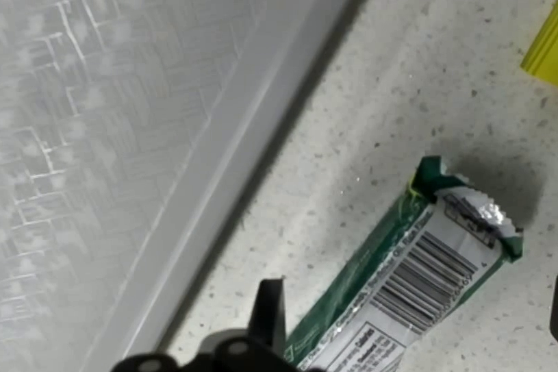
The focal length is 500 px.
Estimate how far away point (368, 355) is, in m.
0.180
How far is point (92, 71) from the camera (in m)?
0.161
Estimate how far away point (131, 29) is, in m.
0.156
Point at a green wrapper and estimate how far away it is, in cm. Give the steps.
Pixel: (444, 240)
Edge pixels: (356, 252), (443, 318)
Apparent size = sqrt((443 - 356)**2 + (318 - 252)**2) = 109 px
Physical size ~ 3.9 cm
Depth = focal length * physical size / apparent size = 500 * 3.9 / 109 = 17.9 cm
